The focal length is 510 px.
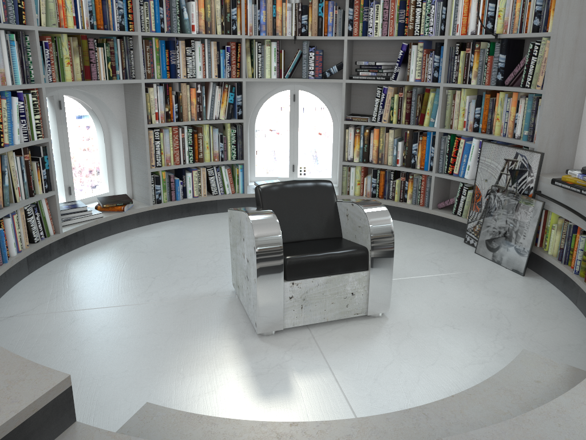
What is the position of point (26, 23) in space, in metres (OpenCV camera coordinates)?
(-1.81, -1.23, 3.44)

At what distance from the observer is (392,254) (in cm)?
291

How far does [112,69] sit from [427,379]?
3.34 metres

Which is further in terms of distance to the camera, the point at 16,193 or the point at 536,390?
the point at 16,193

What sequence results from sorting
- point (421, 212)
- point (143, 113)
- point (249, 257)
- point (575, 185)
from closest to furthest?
point (249, 257) → point (575, 185) → point (143, 113) → point (421, 212)

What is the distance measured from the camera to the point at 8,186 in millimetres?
3410

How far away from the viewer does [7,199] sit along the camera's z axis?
334 cm

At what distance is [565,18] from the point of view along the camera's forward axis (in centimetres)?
337

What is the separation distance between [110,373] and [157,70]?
9.20 feet

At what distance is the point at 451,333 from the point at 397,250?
1278 millimetres

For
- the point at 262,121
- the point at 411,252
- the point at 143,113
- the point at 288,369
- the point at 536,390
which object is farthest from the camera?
the point at 262,121

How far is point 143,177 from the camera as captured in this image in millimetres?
4566

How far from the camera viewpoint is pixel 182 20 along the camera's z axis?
446 centimetres

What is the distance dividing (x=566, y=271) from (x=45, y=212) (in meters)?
3.66

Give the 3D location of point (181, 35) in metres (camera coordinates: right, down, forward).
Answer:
(-0.97, -1.47, 4.39)

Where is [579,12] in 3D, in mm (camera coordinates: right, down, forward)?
(1916, -1284, 3387)

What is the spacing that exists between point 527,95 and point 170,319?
2960mm

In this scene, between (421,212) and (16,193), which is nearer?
(16,193)

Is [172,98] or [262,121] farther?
[262,121]

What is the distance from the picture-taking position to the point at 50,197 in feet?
12.4

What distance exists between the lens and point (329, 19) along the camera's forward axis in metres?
4.59

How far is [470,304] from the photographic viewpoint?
3.19 m

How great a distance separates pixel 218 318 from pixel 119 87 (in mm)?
2532
